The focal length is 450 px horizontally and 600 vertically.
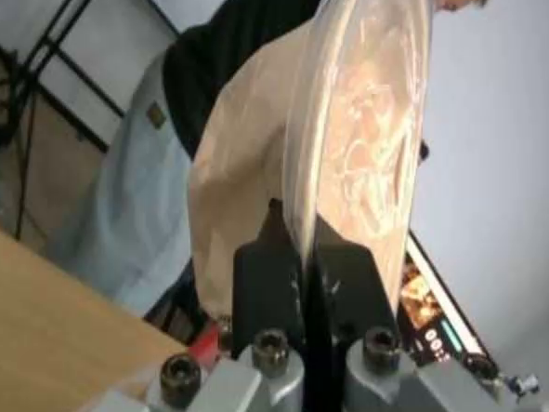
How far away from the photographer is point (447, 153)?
380.1 centimetres

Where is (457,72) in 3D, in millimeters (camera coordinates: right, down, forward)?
(1383, -758, 3495)

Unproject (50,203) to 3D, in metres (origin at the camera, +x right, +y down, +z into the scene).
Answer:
(-1.149, -0.013, 2.259)

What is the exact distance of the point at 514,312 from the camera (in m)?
5.093

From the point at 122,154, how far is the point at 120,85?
1.874m

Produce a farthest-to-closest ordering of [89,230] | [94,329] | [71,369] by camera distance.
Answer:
[89,230] > [94,329] > [71,369]

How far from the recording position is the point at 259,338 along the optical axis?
0.330ft

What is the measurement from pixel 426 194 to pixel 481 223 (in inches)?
30.58

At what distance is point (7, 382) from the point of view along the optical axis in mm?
473

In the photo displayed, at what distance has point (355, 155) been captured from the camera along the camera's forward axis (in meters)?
0.199

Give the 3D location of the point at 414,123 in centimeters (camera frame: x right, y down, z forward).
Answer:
(6.5, -2.9, 21.3)

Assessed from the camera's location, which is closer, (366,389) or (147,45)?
(366,389)

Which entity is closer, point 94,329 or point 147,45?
point 94,329

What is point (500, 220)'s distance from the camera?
14.330 ft

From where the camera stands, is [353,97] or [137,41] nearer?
[353,97]

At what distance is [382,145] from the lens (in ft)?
0.677

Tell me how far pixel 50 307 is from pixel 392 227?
1.737ft

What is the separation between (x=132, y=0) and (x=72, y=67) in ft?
1.527

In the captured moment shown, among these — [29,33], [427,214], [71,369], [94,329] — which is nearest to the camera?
[71,369]

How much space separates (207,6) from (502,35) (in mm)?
2288

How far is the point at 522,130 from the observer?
3.962 metres

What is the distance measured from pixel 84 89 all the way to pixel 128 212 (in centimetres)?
192.9

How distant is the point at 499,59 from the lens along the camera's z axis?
3577 millimetres
